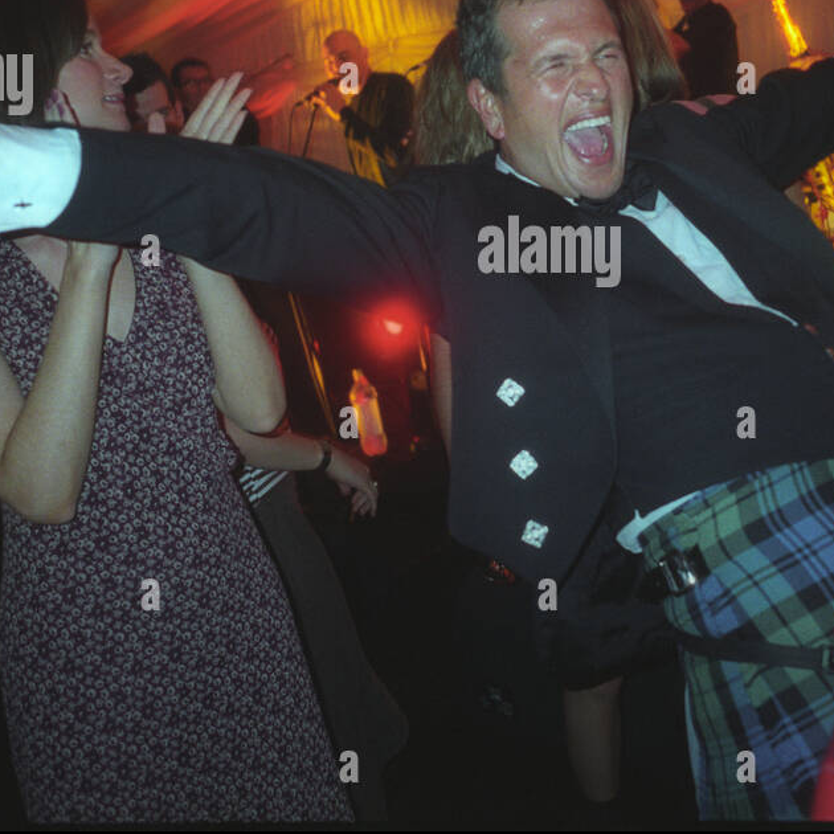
Q1. The black formal jacket @ column 530, row 317 — depth?
A1. About 1.63 m.

Q2. Can you estimate how wide the black formal jacket @ column 530, row 317 actually is?
A2. About 0.45 m.

Q3. Camera-wise, the white shirt cuff @ column 27, row 175 or the floral patterned dress @ column 143, row 588, which is closer?
A3. The white shirt cuff.

